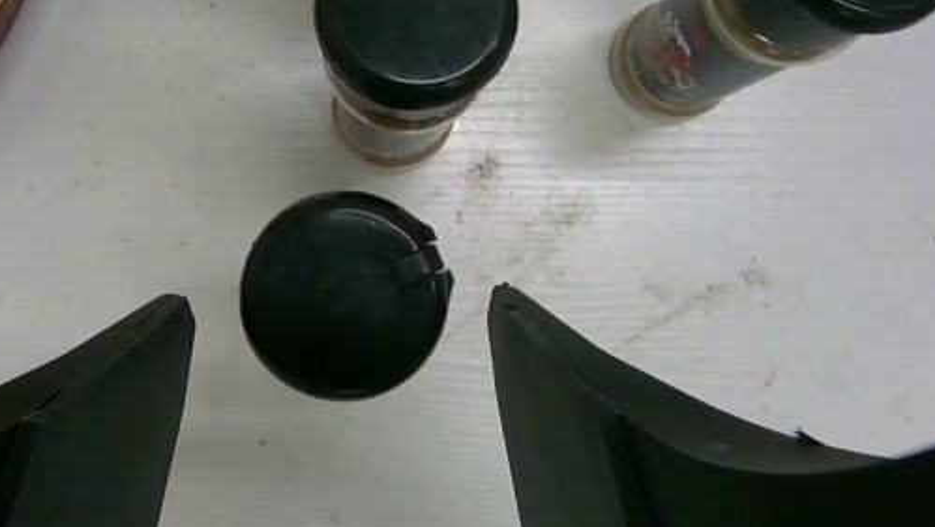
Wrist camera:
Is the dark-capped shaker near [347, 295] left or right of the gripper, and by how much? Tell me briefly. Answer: Looks like 2 millimetres right.
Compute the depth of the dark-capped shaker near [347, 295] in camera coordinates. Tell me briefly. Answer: 143 millimetres, roughly.
